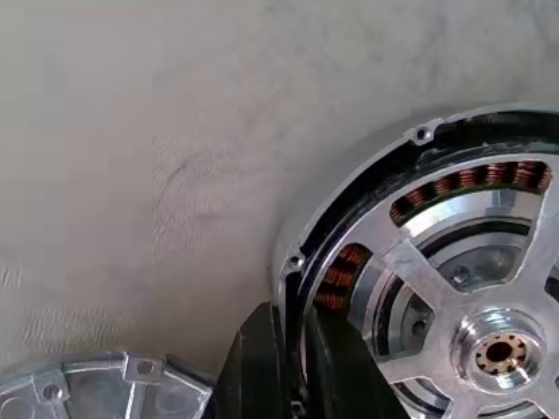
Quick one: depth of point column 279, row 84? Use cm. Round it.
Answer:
12
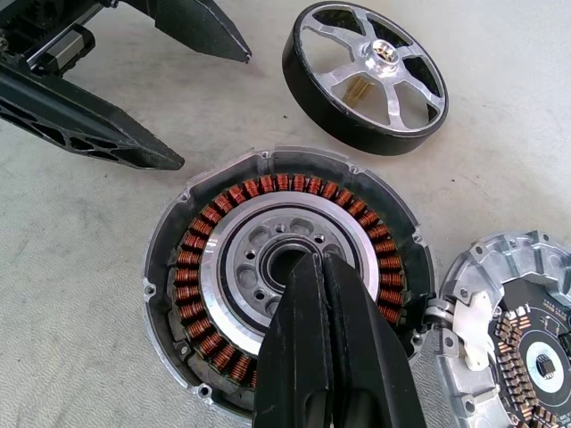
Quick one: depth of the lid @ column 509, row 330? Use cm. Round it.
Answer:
11
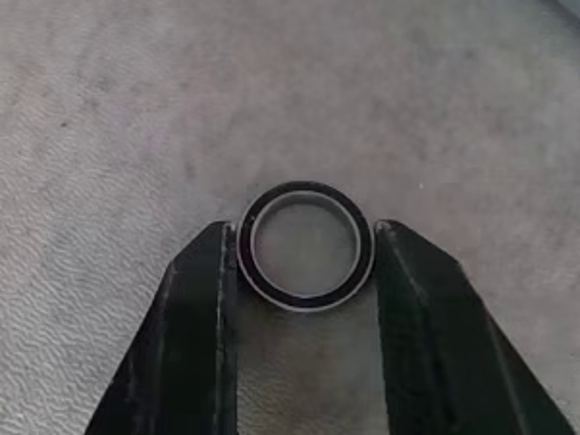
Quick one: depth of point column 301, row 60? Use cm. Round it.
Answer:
12
